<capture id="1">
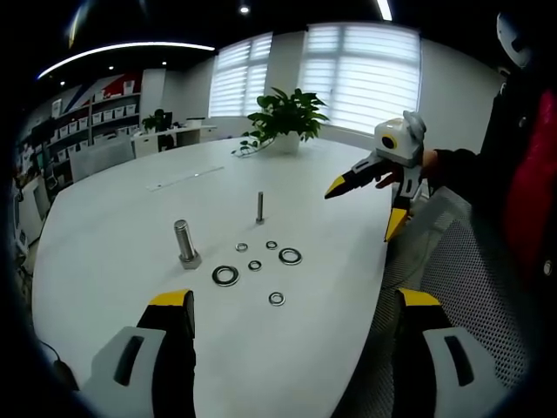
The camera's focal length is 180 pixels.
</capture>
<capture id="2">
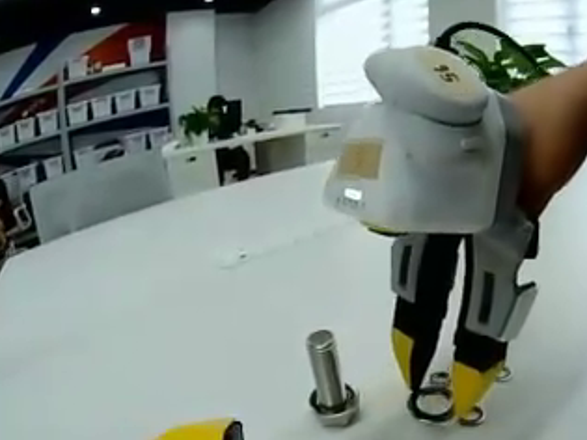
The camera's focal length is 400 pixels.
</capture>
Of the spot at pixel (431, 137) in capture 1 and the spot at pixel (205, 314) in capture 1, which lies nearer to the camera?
The spot at pixel (205, 314) in capture 1

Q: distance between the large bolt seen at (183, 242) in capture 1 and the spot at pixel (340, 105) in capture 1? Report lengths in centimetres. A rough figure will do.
260 cm

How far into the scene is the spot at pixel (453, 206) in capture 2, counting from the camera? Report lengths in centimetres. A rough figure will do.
14 cm

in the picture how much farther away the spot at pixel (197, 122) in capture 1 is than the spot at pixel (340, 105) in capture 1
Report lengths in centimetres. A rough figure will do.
57 cm

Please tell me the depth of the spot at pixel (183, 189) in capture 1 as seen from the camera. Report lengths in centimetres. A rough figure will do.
44 cm

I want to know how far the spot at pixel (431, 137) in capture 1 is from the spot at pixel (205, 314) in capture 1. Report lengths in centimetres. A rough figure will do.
250 cm

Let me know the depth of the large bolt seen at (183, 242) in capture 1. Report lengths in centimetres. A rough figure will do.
21 cm

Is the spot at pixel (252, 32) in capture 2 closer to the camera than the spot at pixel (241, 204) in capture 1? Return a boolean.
False

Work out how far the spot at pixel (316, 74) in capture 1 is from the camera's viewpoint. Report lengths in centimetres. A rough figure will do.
212 cm

